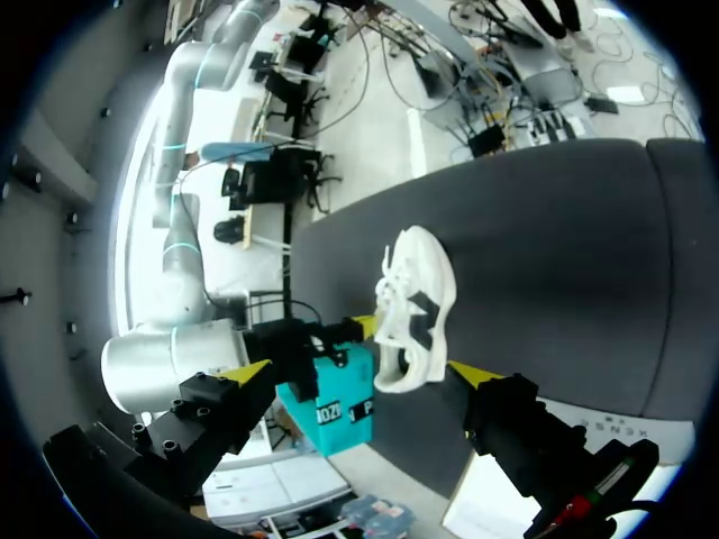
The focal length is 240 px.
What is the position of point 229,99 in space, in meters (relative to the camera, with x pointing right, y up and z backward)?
(-2.147, 2.890, -2.608)

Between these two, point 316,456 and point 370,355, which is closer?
point 370,355

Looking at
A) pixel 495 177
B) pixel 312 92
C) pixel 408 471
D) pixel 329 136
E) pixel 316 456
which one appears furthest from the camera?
pixel 312 92

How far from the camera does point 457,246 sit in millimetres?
373

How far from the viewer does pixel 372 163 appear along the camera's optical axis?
180.6cm

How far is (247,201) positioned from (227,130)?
1959 mm

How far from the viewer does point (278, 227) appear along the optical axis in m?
3.215

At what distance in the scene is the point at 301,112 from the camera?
2792mm

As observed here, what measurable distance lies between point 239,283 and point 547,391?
10.770 feet

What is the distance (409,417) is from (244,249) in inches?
121.34

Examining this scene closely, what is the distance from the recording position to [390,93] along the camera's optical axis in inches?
62.17

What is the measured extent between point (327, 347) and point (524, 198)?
1.104 feet

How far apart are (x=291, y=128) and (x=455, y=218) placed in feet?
12.795

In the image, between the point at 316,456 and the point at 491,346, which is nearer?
the point at 491,346

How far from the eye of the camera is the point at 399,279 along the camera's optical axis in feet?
1.241

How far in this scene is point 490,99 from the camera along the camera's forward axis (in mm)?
781

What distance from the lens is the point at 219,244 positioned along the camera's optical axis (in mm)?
2747

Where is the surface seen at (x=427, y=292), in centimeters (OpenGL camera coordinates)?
(10.5, -2.6, -36.8)

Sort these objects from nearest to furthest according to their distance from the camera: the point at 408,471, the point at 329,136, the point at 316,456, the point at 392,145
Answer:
the point at 408,471 < the point at 392,145 < the point at 329,136 < the point at 316,456

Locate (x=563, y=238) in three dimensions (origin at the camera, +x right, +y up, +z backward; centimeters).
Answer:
(26.5, 5.0, -22.5)

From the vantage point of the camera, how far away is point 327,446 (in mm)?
487

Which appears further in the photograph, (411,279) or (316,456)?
(316,456)

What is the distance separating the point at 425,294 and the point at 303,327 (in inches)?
7.75
